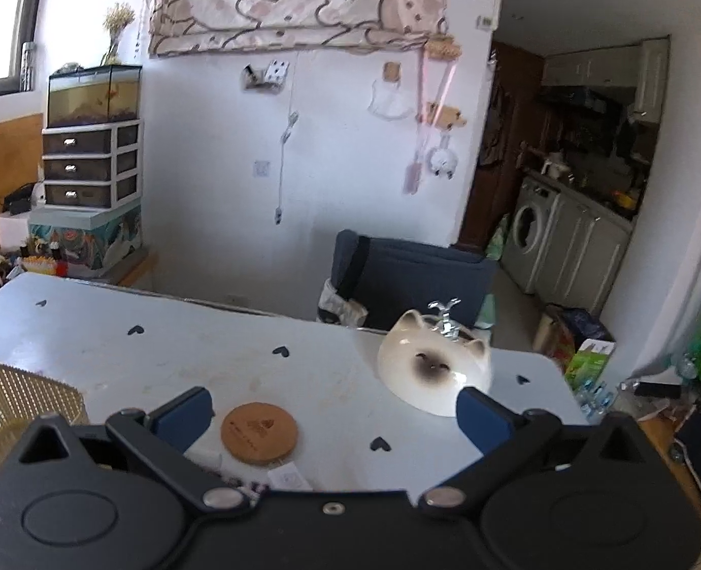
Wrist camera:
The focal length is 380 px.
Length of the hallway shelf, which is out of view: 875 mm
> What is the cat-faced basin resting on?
It is resting on a pale table printed with small dark hearts.
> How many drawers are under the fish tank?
There are three drawers under the fish tank.
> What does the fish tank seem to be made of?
Glass
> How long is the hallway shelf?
The hallway shelf is 875 mm long.
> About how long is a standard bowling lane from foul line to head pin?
It is about 18.3 metres, or 60 feet, long.
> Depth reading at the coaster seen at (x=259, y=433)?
Approximately 43.1 cm.
